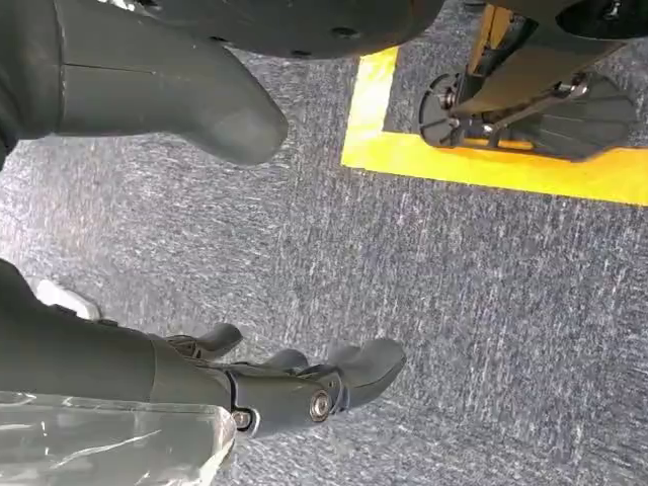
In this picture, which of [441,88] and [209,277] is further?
[209,277]

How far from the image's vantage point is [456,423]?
0.609 metres

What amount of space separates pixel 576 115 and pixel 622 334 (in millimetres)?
256

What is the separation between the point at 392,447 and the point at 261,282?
1.120 feet

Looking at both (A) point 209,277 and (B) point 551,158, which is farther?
(A) point 209,277

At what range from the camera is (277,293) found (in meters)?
0.768

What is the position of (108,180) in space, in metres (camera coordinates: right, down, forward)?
(-0.531, -0.154, 1.039)

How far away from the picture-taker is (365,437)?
2.211 ft

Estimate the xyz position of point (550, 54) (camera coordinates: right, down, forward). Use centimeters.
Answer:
(13.4, -11.2, 27.1)

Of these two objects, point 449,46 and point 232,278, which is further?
point 232,278

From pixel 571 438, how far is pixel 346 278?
0.353m

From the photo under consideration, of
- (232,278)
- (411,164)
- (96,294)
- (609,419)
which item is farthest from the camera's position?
(96,294)

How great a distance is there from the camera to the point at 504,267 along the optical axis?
1.928 feet

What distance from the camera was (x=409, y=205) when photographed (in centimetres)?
65.5

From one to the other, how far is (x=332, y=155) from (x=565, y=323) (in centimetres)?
40.6

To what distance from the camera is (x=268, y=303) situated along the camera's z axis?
30.60 inches

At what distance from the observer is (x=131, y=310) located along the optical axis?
0.972m

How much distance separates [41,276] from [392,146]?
1.075 m

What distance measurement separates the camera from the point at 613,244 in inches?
20.86

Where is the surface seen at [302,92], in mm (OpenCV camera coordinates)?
(-39, -259, 756)

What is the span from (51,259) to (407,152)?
1.037 m

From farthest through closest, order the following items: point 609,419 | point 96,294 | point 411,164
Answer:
point 96,294, point 411,164, point 609,419

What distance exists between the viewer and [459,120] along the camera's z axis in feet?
1.919
